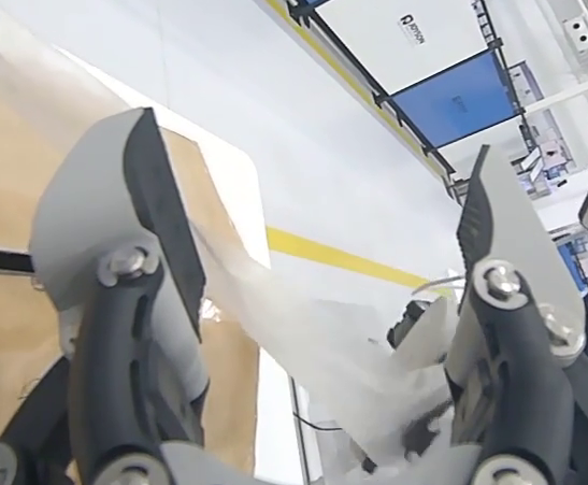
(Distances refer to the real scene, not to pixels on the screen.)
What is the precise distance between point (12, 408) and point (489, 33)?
401.6cm

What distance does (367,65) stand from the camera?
144.97 inches

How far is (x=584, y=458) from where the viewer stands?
8.1 cm

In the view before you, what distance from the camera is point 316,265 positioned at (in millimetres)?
2442

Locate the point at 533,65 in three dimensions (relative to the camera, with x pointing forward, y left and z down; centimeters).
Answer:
(576.8, -288.3, -210.2)

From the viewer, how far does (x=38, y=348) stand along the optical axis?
22.2cm

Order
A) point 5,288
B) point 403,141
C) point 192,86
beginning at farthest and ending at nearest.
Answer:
point 403,141
point 192,86
point 5,288

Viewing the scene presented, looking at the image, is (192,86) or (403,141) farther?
(403,141)

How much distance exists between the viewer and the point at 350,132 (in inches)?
134.87

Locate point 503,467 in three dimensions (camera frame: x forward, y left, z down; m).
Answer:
(0.066, -0.026, 0.028)

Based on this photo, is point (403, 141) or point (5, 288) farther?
point (403, 141)

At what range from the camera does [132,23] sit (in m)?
1.702

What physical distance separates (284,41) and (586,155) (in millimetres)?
4552

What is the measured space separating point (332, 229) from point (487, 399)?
2607 mm

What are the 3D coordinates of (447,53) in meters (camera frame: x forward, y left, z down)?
(3.705, -1.177, -1.433)

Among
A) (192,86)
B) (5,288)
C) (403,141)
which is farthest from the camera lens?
(403,141)

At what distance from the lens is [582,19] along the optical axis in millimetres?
5564

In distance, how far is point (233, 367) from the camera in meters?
0.338

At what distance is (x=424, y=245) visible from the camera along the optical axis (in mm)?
4134

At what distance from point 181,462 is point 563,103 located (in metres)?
6.799

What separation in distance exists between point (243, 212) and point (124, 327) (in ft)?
2.183

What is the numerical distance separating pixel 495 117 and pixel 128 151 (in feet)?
16.870
